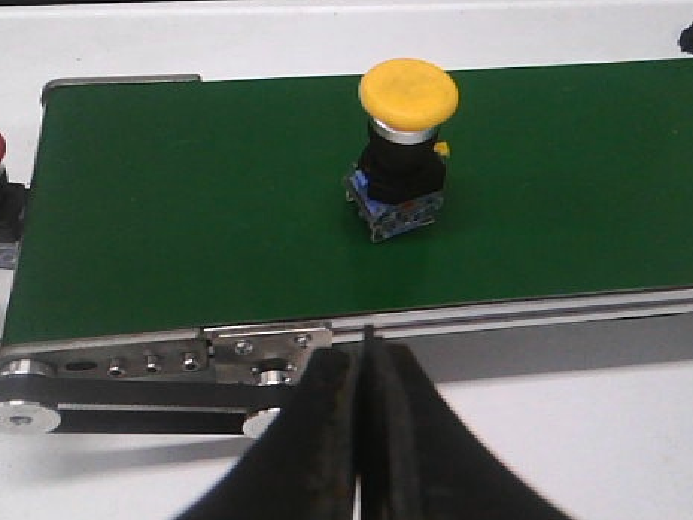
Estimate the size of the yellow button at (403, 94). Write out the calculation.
Physical size ≈ 3.7 cm
Endpoints: (359, 94), (458, 94)
Apparent size = 458 − 359 = 99 px
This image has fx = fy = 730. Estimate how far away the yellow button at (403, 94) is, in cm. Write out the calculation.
Distance from the camera = focal length × physical size / apparent size = 730 × 3.7 / 99 = 27.3 cm
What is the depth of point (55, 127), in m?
0.358
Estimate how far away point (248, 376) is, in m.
0.315
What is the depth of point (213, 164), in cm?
34.9
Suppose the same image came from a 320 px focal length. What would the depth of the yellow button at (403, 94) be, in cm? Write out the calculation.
Distance from the camera = focal length × physical size / apparent size = 320 × 3.7 / 99 = 12.0 cm
